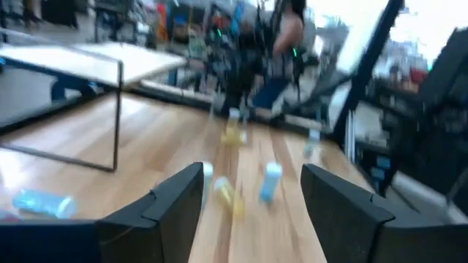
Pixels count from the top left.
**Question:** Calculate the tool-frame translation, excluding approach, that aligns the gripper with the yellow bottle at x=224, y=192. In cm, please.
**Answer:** 2.8 left; 16.4 down

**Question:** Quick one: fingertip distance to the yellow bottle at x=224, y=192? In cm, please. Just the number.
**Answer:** 28.3

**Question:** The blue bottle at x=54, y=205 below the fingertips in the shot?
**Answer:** yes

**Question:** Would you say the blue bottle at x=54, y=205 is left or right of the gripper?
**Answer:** left

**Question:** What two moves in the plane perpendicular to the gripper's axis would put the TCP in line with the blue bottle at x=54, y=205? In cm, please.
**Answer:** 21.6 left; 11.2 down

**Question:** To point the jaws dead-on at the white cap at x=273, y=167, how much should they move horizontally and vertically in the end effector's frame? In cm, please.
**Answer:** 5.2 right; 13.0 down

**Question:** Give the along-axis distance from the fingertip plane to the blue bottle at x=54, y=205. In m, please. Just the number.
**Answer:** 0.124

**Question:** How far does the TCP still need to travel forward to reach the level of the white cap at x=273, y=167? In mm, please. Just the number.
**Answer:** 251

